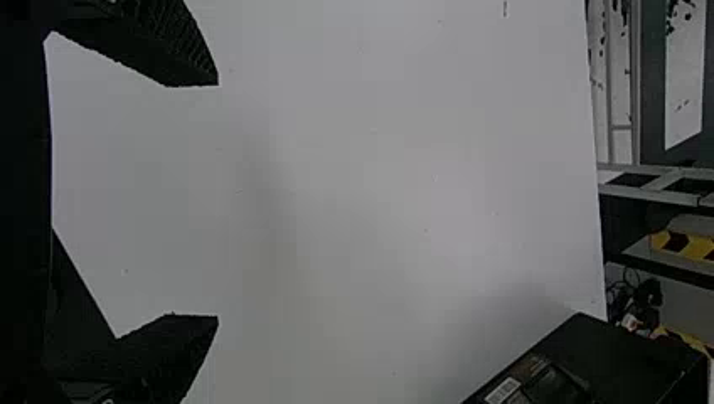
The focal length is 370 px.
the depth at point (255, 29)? I'd say 287 mm.
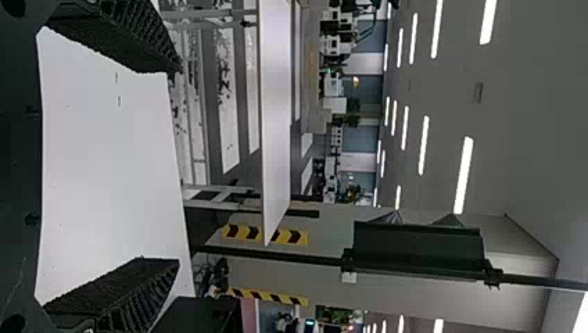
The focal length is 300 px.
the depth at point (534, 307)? I'd say 2374 mm.
